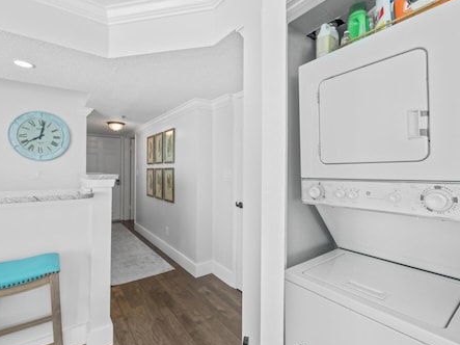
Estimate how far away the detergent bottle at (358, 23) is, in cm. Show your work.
Endpoints: (357, 3), (357, 38)
True span ≈ 13.6 cm
Apparent span = 38 − 3 = 35 px
Focal length ≈ 240 px
Distance from the camera = focal length × true span ÷ apparent span = 240 × 13.6 ÷ 35 = 93.3 cm
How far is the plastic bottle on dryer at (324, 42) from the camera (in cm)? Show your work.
Endpoints: (323, 24), (323, 55)
True span ≈ 13.5 cm
Apparent span = 55 − 24 = 31 px
Distance from the camera = focal length × true span ÷ apparent span = 240 × 13.5 ÷ 31 = 104.5 cm
